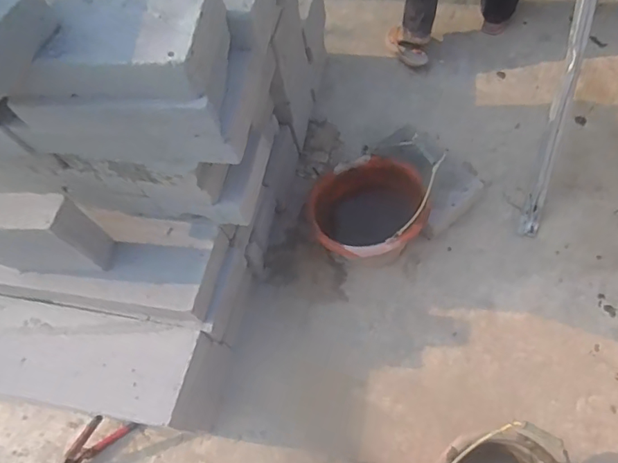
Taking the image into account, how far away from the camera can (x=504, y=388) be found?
1184mm

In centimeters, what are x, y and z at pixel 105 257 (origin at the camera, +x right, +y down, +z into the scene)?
(-42.4, 5.6, 114.5)

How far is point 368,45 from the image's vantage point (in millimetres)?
1764

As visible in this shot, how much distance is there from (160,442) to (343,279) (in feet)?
1.934

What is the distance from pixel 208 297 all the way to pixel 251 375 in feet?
0.872

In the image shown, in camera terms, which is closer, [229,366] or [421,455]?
[421,455]

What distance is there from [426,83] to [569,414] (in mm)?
1065

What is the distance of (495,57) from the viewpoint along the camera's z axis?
1.657 metres

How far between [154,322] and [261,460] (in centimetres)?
41.0

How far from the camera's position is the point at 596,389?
115.1 centimetres

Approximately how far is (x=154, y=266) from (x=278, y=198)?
0.435m

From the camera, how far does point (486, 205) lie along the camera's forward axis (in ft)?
4.588

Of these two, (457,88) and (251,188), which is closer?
(251,188)

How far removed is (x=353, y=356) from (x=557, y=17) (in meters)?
1.372

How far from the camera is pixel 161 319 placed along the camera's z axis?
3.798 ft

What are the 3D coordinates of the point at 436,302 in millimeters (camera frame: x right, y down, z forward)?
(337, 188, 1311)

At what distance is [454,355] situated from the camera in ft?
4.060

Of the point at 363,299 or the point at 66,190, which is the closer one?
the point at 66,190

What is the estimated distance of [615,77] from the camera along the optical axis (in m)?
1.595

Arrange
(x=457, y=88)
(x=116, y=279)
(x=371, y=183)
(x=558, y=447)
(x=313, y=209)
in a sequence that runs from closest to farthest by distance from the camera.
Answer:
(x=558, y=447)
(x=116, y=279)
(x=313, y=209)
(x=371, y=183)
(x=457, y=88)

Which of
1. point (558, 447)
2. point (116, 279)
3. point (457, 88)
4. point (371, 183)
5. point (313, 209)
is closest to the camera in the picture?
point (558, 447)

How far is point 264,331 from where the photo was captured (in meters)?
1.305

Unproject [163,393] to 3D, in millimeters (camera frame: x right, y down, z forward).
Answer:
(-289, 328, 1072)
